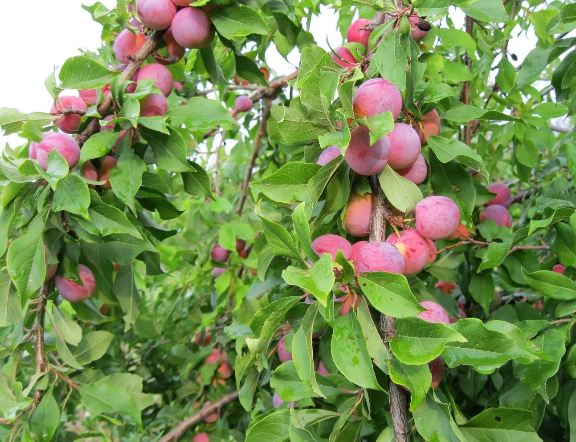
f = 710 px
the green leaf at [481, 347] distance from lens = 54.3 centimetres
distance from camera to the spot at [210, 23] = 72.3 centimetres
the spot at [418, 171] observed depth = 66.2 centimetres
